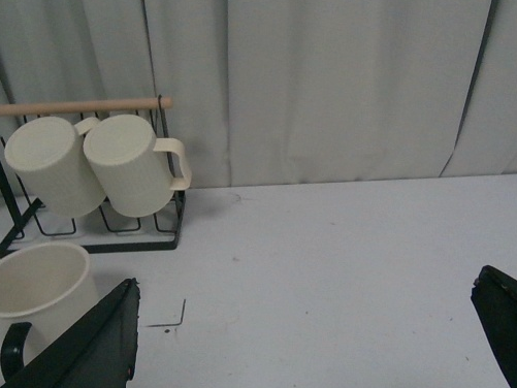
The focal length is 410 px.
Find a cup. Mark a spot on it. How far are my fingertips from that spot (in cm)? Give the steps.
Where the fingertips would meet: at (288, 280), depth ≈ 10.0 cm
Cup: at (124, 152), depth ≈ 42.5 cm
Ahead = object depth - fingertip depth = 42.5 - 10.0 = 32.5 cm
Right of the fingertips ≈ -14.4 cm
Down from the fingertips ≈ -6.0 cm
Distance = √(ahead² + right² + down²) = √(32.5² + (-14.4)² + (-6.0)²) = 36.1 cm
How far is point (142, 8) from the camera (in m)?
0.476
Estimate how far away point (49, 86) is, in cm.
52.1
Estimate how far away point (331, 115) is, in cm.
57.5
